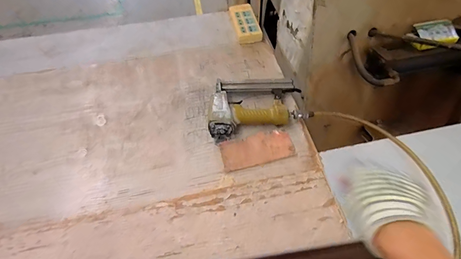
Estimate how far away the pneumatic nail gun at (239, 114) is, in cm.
72.6
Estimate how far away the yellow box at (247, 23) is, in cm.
93.9
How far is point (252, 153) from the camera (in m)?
0.667
